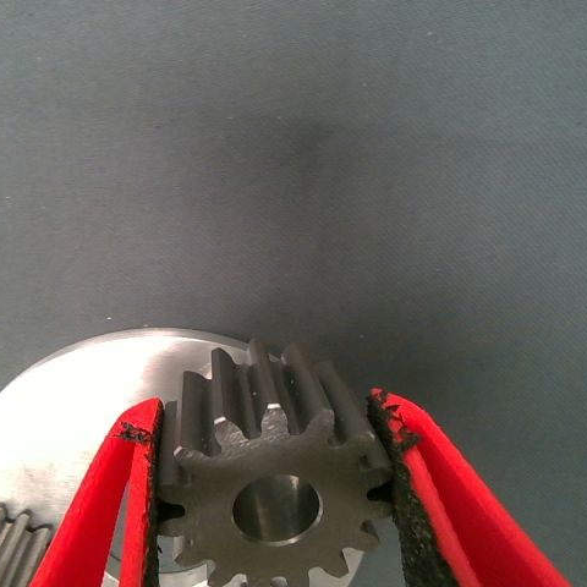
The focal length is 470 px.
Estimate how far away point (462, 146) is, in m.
0.136
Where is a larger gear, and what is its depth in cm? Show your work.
Position in the image: (274, 461)
Edges: (160, 463), (389, 463)
Apparent span = 389 - 160 = 229 px
Real span ≈ 3.8 cm
Depth = focal length * real span / apparent span = 470 * 3.8 / 229 = 7.8 cm
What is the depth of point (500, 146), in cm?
13.6
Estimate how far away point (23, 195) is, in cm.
13.2
